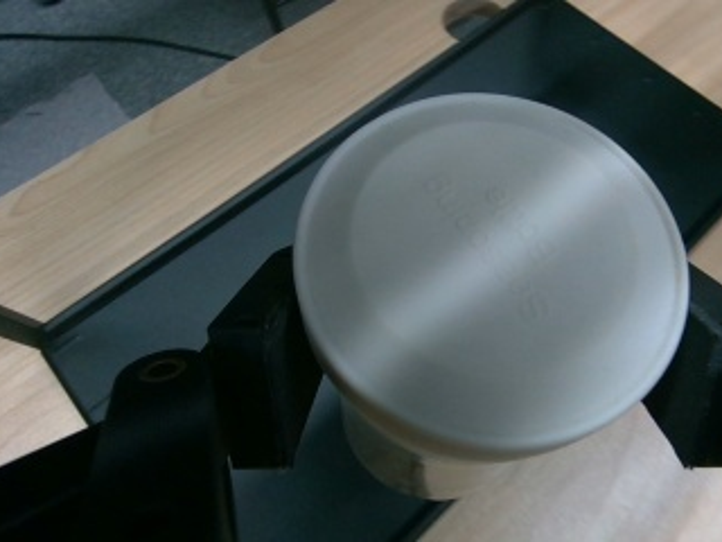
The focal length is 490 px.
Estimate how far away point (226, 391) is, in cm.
7.7
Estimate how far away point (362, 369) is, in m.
0.074
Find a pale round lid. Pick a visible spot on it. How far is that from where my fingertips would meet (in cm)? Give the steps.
Where the fingertips would meet: at (472, 303), depth ≈ 11.4 cm
Pale round lid: at (490, 272), depth ≈ 8.1 cm
Ahead = object depth − fingertip depth = 8.1 − 11.4 = -3.3 cm
Right of the fingertips ≈ 0.0 cm
Down from the fingertips ≈ -0.7 cm
Distance = √(ahead² + right² + down²) = √((-3.3)² + 0.0² + (-0.7)²) = 3.4 cm
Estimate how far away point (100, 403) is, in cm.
26.1
